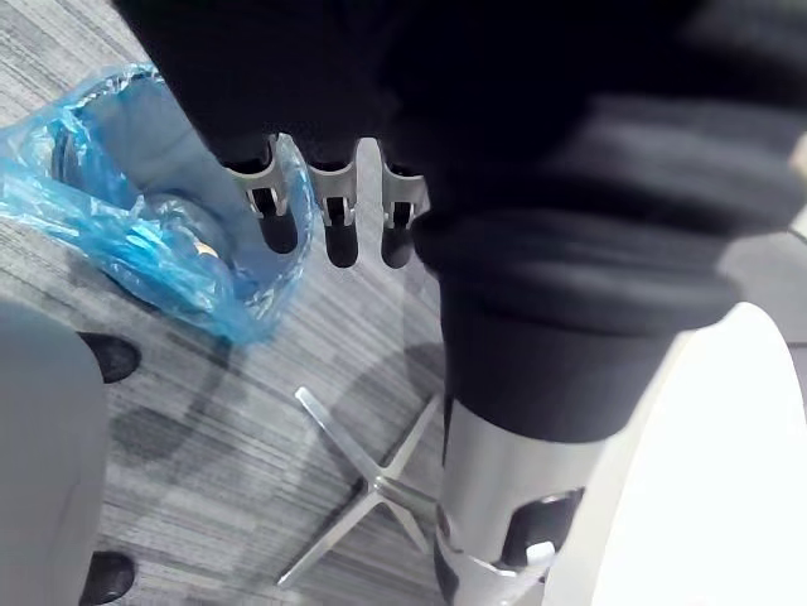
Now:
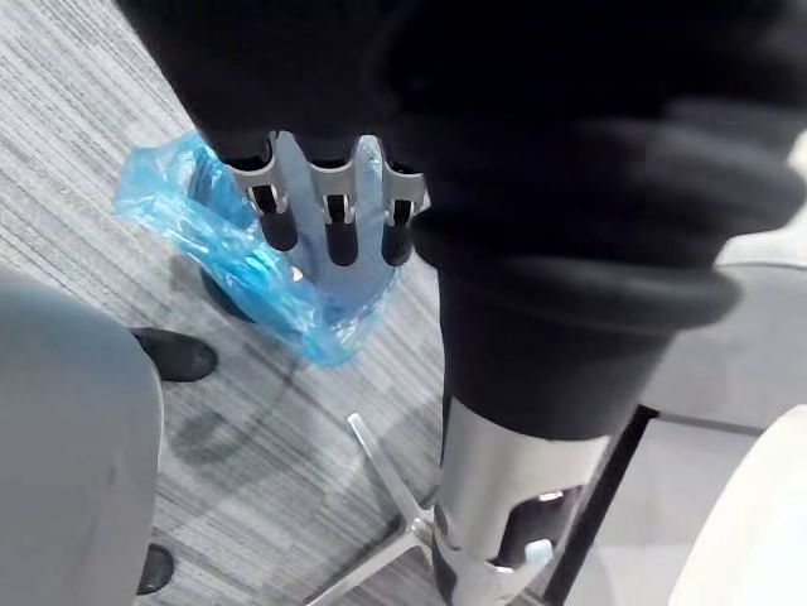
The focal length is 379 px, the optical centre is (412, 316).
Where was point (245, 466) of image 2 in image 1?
[193, 458]
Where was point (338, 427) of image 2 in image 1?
[286, 403]
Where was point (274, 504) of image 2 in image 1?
[231, 489]
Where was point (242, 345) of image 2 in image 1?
[165, 335]
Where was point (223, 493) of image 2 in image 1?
[174, 488]
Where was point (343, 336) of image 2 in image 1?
[261, 308]
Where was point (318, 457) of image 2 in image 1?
[270, 437]
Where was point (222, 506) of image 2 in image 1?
[176, 502]
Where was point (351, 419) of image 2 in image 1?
[298, 394]
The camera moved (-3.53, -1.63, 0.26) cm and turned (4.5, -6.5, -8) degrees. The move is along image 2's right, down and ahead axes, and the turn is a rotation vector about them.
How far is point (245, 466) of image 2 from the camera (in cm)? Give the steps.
In image 1: (193, 458)
Lens distortion: small
Without the rotation = (193, 458) rotated by (-4.5, 6.5, 8) degrees = (223, 455)
Parallax in x = 223 - 245 = -22 px
Pixels from centre = 223 - 412 = -189 px
Depth = (focal length * move right - pixels from centre * move ahead) / parallax = (379 * (-3.53) - (-189) * 0.26) / (-22) = (-1337.87 - (-49.14)) / (-22) = -1288.73 / (-22) = 58.6 cm
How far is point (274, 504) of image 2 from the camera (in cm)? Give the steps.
In image 1: (231, 489)
Lens distortion: small
Without the rotation = (231, 489) rotated by (-4.5, 6.5, 8) degrees = (252, 492)
Parallax in x = 252 - 274 = -22 px
Pixels from centre = 252 - 412 = -160 px
Depth = (focal length * move right - pixels from centre * move ahead) / parallax = (379 * (-3.53) - (-160) * 0.26) / (-22) = (-1337.87 - (-41.6)) / (-22) = -1296.27 / (-22) = 58.9 cm
